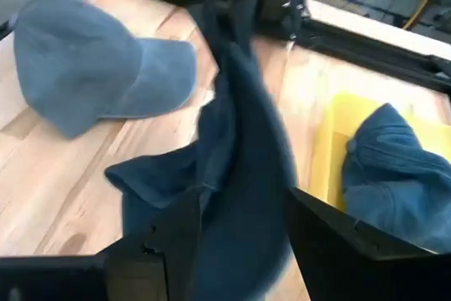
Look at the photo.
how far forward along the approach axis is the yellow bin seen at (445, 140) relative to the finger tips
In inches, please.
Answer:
around 10.3 inches
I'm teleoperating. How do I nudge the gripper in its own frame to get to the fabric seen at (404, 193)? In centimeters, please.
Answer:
18.7 centimeters right, then 8.8 centimeters down, then 16.1 centimeters forward
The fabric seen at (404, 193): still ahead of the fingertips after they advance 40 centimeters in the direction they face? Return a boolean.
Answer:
false
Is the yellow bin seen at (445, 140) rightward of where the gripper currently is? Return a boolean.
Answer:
true
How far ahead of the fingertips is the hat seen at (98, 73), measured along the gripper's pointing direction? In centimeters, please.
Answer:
around 23.7 centimeters
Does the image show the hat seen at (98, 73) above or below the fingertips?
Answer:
above
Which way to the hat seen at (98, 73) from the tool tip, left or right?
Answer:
left
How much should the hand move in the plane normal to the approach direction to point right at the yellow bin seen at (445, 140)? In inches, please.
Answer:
11.8 inches right, then 2.4 inches down
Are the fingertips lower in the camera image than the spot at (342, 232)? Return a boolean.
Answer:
false
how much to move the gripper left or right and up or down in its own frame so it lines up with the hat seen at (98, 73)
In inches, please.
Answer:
6.2 inches left, then 1.2 inches up
